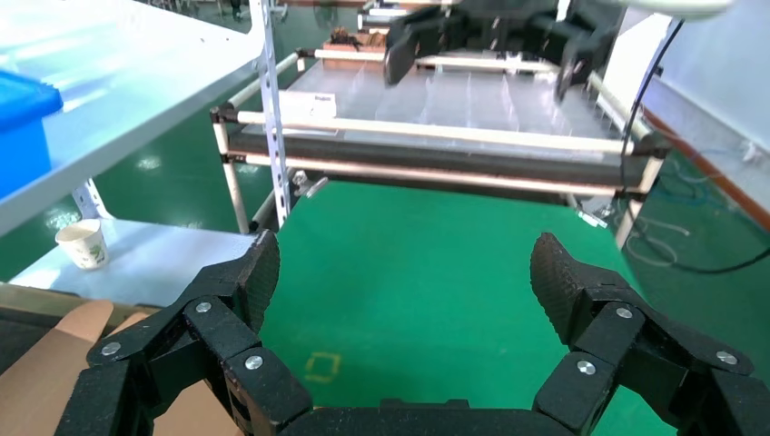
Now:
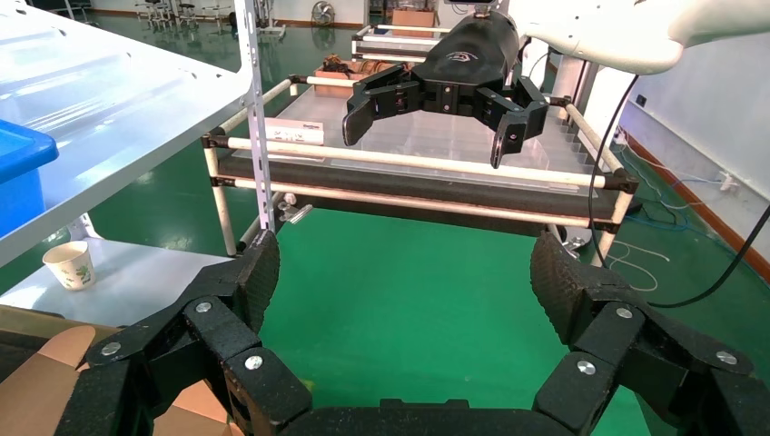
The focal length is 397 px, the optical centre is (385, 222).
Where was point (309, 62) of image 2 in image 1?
[312, 42]
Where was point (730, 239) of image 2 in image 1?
[752, 211]
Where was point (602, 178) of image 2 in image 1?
[631, 144]
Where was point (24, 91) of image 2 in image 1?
[25, 55]
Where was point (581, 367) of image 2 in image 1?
on the gripper
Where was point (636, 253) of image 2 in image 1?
[653, 228]
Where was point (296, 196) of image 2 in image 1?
[307, 173]
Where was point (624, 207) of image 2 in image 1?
[653, 174]
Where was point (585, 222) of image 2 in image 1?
[611, 191]
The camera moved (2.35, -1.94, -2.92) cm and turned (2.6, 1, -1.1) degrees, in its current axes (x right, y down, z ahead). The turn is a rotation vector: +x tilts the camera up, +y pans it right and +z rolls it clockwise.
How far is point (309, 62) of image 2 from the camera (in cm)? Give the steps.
In image 1: (312, 42)
Lens distortion: small
With the camera's turn undone = (312, 42) rotated by (-2.6, -1, 1.1) degrees = (310, 61)
Disparity in x = 310 - 309 = 1 px, too small to triangulate
Depth ~ 431.7 cm
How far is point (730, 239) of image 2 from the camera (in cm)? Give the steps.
In image 1: (752, 211)
Lens distortion: small
With the camera's turn undone = (752, 211) rotated by (-2.6, -1, 1.1) degrees = (739, 236)
Disparity in x = 739 - 730 = 9 px, too small to triangulate
Depth ~ 226.5 cm
